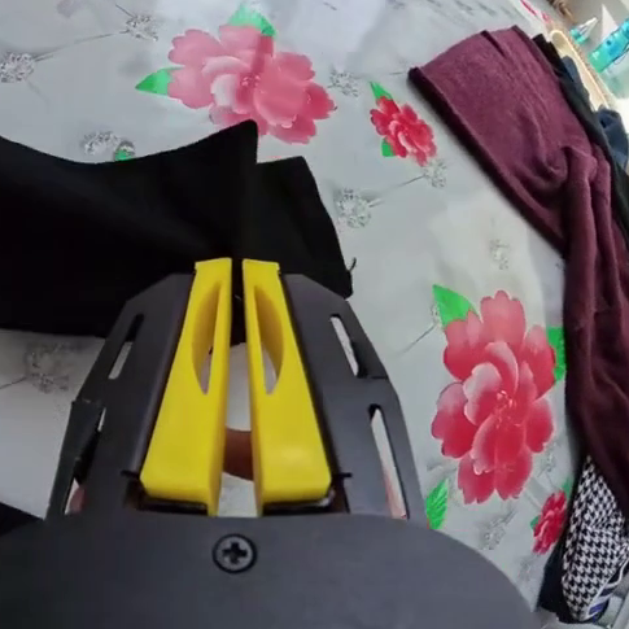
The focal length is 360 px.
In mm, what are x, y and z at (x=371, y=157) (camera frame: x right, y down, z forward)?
(66, -161, 366)

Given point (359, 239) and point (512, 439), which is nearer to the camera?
point (359, 239)

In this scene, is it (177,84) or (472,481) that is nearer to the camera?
(177,84)

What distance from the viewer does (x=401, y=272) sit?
0.357 metres

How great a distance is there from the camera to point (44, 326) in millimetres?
198

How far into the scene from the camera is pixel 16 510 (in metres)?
0.176

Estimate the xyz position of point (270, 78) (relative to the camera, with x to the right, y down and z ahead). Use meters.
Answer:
(-0.034, -0.241, 0.325)

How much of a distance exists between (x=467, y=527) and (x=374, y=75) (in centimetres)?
53.1

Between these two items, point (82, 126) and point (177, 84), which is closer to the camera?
point (82, 126)

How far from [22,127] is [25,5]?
179 mm

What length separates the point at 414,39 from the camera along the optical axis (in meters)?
0.465

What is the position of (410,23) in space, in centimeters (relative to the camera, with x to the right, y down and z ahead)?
(18.6, -45.3, 47.5)

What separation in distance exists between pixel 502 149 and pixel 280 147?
0.365 metres

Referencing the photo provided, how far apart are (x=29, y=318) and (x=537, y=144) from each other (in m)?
0.716

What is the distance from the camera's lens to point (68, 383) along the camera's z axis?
20.8cm

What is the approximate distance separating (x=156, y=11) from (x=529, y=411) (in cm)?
63.9

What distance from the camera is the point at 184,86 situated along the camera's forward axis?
0.279m

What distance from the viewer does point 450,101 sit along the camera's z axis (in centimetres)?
43.0

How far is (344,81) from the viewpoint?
37.2 centimetres

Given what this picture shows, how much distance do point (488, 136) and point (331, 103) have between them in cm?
26.4

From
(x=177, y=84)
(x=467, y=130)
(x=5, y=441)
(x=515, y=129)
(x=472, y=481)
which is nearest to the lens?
(x=5, y=441)

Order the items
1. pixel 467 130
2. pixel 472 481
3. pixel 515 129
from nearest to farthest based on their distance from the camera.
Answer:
pixel 472 481 < pixel 467 130 < pixel 515 129

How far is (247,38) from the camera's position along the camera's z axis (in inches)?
12.64
